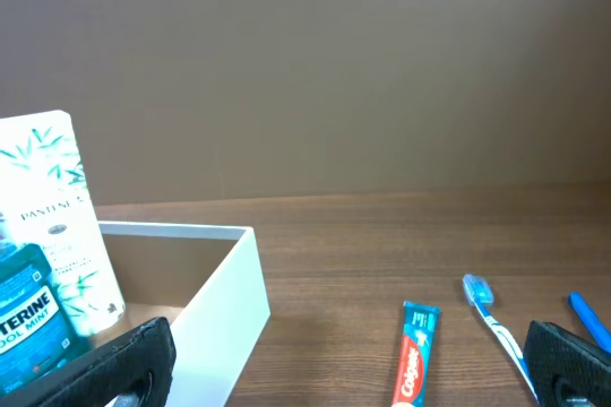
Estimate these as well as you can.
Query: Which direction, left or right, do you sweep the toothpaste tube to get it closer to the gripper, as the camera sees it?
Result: left
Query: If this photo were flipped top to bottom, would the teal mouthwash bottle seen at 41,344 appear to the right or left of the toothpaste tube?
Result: left
